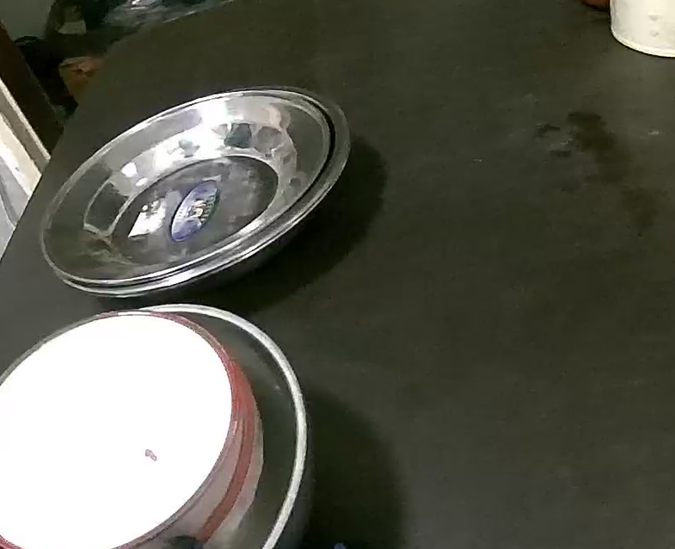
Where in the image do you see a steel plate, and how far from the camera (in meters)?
[272, 493], 0.158 meters

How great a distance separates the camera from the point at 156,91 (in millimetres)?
489

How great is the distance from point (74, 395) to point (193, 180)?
8.00 inches

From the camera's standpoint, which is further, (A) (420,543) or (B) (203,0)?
(B) (203,0)

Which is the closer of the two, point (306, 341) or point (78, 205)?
point (306, 341)

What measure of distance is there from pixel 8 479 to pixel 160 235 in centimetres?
18.9

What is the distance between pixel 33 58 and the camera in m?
1.788

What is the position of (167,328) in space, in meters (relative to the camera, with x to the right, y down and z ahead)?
(-0.049, 0.015, 0.181)

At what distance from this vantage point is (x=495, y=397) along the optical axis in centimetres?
22.1

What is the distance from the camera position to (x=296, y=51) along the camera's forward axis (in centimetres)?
47.4

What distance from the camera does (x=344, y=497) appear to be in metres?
0.206

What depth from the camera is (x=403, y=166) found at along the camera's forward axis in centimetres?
33.0

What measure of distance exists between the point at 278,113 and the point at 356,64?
0.373 ft

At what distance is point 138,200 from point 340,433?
198 millimetres

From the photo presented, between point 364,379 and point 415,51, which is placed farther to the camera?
point 415,51

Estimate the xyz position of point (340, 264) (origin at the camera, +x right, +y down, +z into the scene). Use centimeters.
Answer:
(0.2, -0.5, 28.9)

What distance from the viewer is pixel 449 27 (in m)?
0.444

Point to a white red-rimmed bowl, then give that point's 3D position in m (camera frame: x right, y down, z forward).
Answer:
(100, 433), at (-0.064, 0.042, 0.160)

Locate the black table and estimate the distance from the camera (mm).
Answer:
(602, 364), 219 mm

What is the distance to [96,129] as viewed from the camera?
0.474 metres
